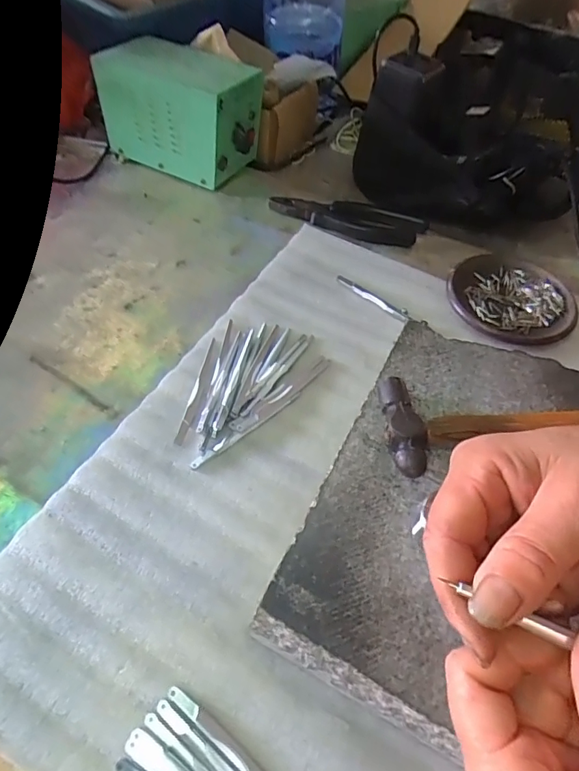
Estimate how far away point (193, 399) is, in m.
0.373
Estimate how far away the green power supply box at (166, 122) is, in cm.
53.2
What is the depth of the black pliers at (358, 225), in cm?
49.6
